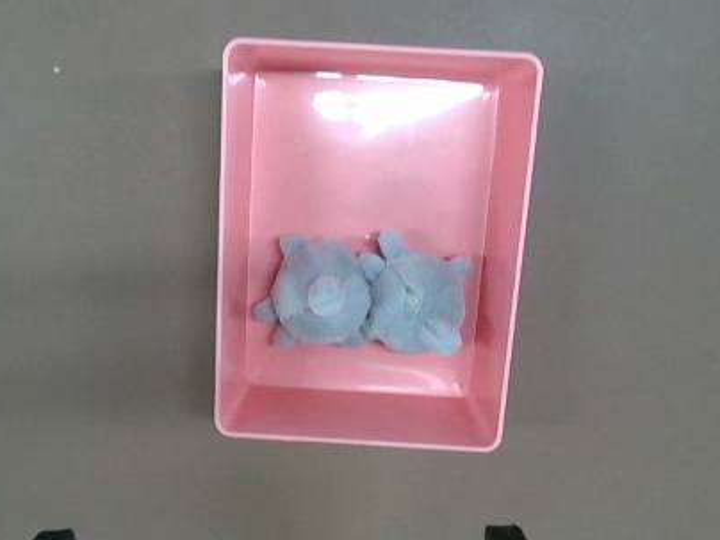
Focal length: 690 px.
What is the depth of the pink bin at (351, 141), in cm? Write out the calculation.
Physical span ≈ 32.5 cm
Opposite edges: (361, 442), (383, 47)
Span in pixels = √((383 - 361)² + (442 - 47)²) = 396 px
Depth = focal length × physical span / span in pixels = 690 × 32.5 / 396 = 56.6 cm
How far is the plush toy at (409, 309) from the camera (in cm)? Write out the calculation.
Physical span ≈ 8.8 cm
Opposite edges: (404, 352), (416, 251)
Span in pixels = √((416 - 404)² + (352 - 251)²) = 102 px
Depth = focal length × physical span / span in pixels = 690 × 8.8 / 102 = 59.5 cm
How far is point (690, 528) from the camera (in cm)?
69.3
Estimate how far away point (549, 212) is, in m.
0.632
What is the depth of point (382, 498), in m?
0.698
